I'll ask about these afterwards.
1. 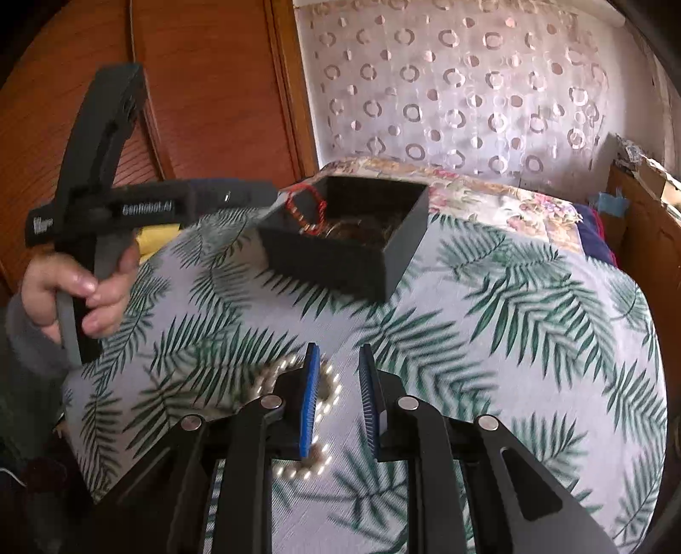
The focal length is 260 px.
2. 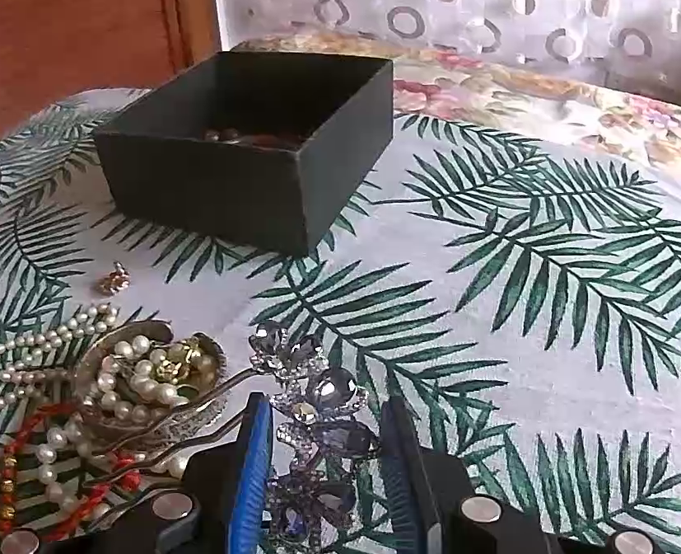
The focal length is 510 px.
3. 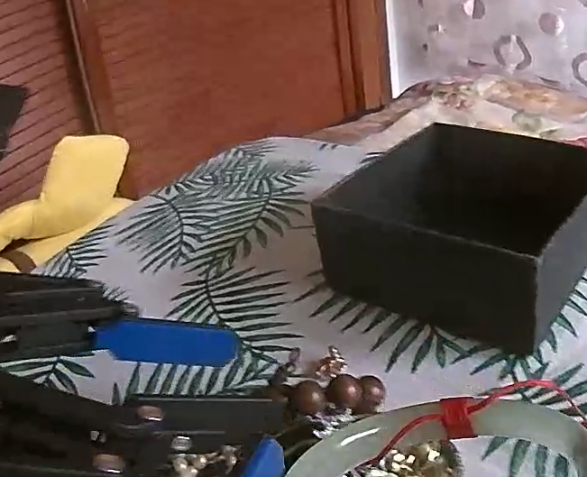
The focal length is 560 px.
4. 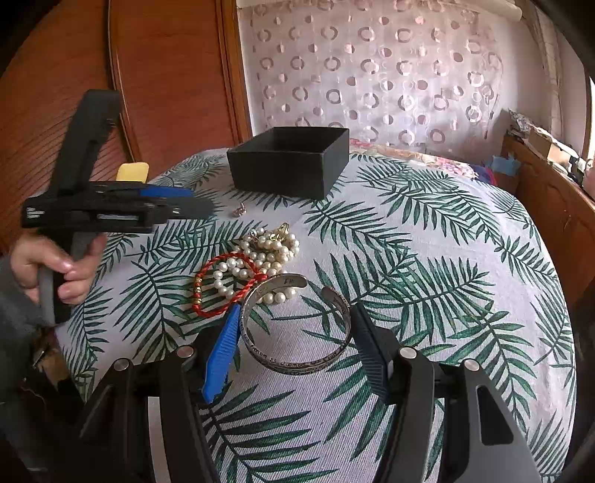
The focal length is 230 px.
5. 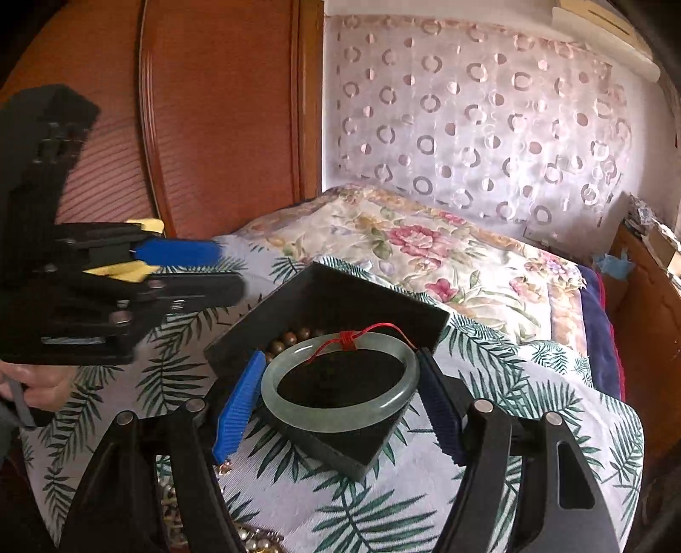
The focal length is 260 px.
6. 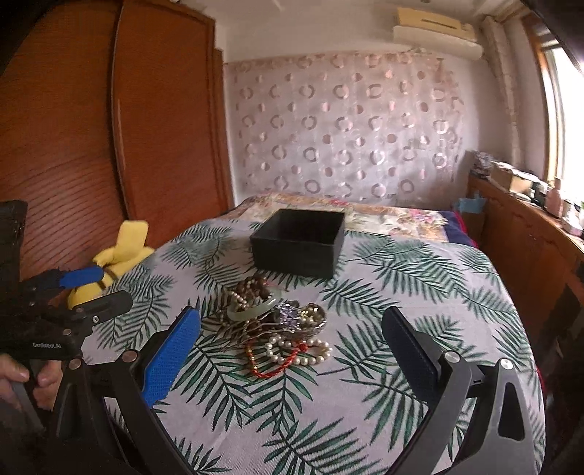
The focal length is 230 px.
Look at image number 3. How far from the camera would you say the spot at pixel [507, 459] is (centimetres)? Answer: 19.4 cm
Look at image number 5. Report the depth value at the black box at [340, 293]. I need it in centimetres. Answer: 22.8 cm
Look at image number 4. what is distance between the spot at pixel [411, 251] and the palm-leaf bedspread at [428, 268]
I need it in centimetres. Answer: 2.2 cm
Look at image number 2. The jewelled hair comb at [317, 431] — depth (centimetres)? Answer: 11.3 cm
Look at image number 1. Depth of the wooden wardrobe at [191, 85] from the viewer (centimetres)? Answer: 63.9 cm
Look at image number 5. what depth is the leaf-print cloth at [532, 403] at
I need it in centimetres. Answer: 16.9 cm
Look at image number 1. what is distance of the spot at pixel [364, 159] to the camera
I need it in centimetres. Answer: 133.4 cm
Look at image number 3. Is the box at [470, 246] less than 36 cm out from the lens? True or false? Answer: true
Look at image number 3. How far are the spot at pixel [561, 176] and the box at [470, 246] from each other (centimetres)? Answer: 12.1 cm
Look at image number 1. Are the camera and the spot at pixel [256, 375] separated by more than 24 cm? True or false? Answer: false
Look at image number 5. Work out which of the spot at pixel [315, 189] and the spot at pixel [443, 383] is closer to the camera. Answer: the spot at pixel [443, 383]
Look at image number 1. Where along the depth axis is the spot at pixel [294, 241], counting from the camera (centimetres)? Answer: 21.2 cm
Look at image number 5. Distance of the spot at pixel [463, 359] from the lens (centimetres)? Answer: 21.6 cm
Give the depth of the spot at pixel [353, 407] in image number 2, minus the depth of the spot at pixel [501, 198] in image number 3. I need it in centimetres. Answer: -21.7 cm
